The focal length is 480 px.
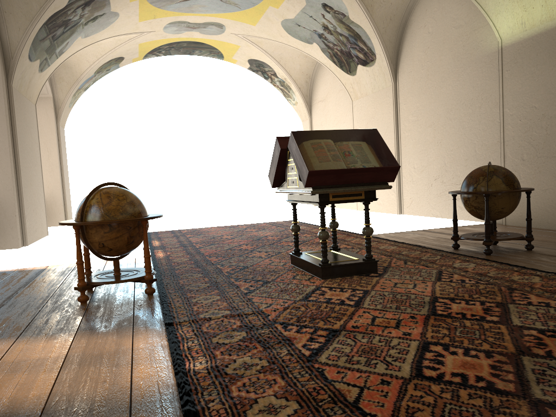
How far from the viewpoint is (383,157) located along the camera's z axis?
6.20 metres

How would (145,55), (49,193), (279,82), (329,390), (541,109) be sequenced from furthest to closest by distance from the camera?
(279,82), (145,55), (49,193), (541,109), (329,390)

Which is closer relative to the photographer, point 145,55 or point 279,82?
point 145,55

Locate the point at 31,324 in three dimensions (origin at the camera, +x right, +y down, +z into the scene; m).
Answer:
(-2.56, 1.10, 5.00)

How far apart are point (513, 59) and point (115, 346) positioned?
10266mm

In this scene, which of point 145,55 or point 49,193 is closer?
point 49,193

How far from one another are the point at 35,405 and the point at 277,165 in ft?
15.5

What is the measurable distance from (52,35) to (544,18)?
12.4 meters

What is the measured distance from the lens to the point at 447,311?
4498mm

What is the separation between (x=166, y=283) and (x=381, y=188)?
315cm

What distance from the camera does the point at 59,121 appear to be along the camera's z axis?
19.9 meters

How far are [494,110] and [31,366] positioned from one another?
10995mm

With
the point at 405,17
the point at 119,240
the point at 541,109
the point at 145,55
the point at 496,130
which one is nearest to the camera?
the point at 119,240

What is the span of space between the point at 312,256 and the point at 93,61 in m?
15.9

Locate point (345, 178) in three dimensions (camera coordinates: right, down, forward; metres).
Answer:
(0.85, -0.50, 6.03)

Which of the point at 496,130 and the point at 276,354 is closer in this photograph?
the point at 276,354

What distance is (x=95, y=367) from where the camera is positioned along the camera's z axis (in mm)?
3655

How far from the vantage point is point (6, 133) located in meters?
12.1

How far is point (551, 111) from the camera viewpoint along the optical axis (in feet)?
31.9

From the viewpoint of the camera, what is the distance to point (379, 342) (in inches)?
148

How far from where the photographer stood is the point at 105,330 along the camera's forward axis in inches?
182

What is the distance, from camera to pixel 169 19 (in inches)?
693

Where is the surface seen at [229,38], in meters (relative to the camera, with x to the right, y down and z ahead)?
(-2.02, -7.46, 19.98)
